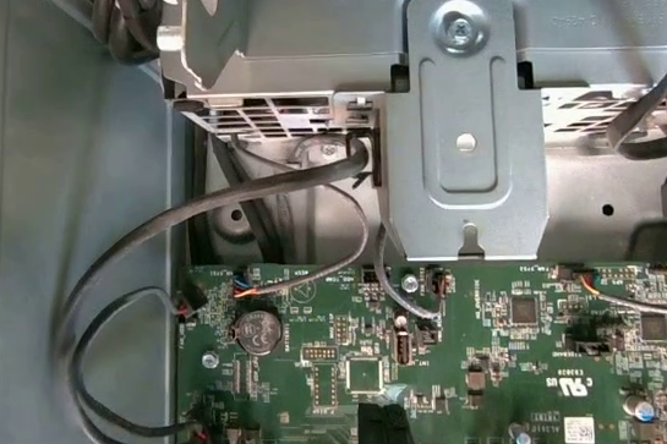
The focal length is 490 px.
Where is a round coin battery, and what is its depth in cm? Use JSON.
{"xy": [255, 332], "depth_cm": 22.4}
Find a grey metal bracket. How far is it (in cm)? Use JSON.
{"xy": [462, 126], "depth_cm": 15.0}
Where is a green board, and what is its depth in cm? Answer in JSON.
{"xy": [506, 345], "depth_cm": 22.2}
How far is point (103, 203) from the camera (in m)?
0.169
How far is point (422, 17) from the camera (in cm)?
15.4
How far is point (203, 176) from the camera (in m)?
0.253
